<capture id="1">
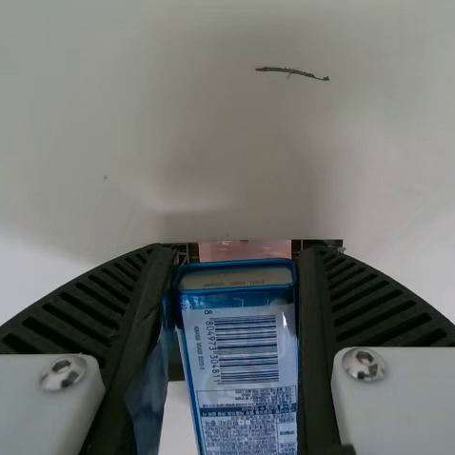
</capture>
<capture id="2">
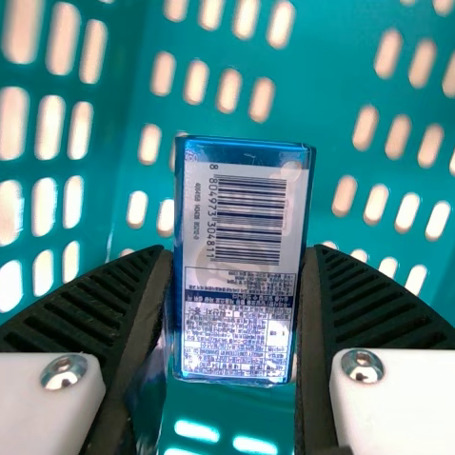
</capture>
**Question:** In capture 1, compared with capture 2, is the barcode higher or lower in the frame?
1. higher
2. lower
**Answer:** 2

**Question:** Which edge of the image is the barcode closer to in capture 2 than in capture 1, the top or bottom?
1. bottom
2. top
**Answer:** 2

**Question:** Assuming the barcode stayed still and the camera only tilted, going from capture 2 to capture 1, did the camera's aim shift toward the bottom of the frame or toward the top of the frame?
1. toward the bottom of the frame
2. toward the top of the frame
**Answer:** 2

